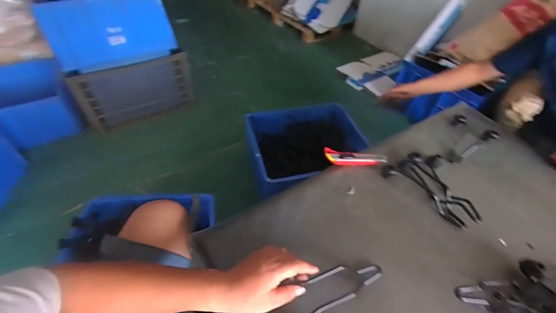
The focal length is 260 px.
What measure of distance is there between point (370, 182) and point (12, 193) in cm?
146.9

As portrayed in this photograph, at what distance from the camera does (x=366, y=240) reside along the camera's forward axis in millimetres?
511

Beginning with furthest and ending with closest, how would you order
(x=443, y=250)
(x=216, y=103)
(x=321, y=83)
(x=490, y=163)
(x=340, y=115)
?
1. (x=321, y=83)
2. (x=216, y=103)
3. (x=340, y=115)
4. (x=490, y=163)
5. (x=443, y=250)

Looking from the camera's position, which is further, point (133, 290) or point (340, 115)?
point (340, 115)

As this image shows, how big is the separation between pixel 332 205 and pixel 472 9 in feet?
6.426

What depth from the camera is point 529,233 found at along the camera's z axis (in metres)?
0.541

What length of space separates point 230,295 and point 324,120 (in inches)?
49.71

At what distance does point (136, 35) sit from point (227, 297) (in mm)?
1099

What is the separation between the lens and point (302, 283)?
416mm

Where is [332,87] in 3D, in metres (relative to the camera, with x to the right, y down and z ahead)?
(0.479, -0.606, 2.248)

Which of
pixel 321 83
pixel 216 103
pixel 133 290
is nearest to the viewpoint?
pixel 133 290

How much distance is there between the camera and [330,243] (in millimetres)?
501

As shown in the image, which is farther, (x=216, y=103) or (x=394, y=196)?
(x=216, y=103)

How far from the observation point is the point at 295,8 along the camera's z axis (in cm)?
226.0

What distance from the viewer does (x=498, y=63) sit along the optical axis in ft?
3.044

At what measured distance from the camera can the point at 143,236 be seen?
47.5 cm

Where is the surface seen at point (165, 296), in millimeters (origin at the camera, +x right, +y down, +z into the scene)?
(-158, 195, 357)

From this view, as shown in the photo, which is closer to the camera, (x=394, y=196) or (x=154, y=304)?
(x=154, y=304)

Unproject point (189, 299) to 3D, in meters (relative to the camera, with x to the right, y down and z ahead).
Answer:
(-0.125, 0.202, 0.362)

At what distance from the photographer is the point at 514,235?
1.761 feet

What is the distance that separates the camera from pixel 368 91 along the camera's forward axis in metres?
2.299

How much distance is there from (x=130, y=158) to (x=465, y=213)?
58.38 inches

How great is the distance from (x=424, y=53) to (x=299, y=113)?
43.48 inches
